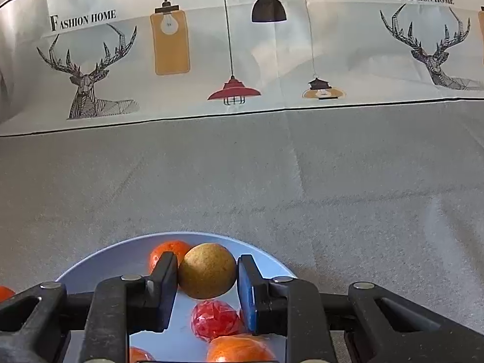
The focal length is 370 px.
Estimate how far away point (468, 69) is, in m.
0.54
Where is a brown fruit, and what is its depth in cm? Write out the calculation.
Pixel: (207, 271)
Endpoints: (207, 243), (207, 298)
Size in the image = 298 - 243 = 55 px
Actual size ≈ 2.1 cm
Depth = focal length · actual size / size in the image = 370 · 2.1 / 55 = 14.1 cm
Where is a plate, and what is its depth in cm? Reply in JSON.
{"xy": [177, 344], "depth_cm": 23.0}
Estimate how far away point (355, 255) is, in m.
0.28
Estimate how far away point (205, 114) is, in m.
0.53
